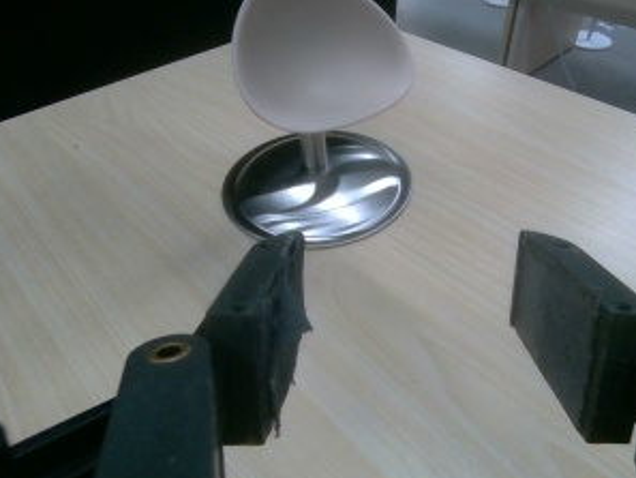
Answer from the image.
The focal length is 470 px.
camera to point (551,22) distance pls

Somewhere near 173.3 centimetres.

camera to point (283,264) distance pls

Somewhere near 8.8 centimetres.

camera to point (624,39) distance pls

Somewhere near 204.9 centimetres.

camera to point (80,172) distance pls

Somewhere near 40.3 centimetres.

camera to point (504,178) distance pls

Somewhere near 35.8 centimetres.

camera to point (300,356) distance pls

Somewhere near 26.1 centimetres.

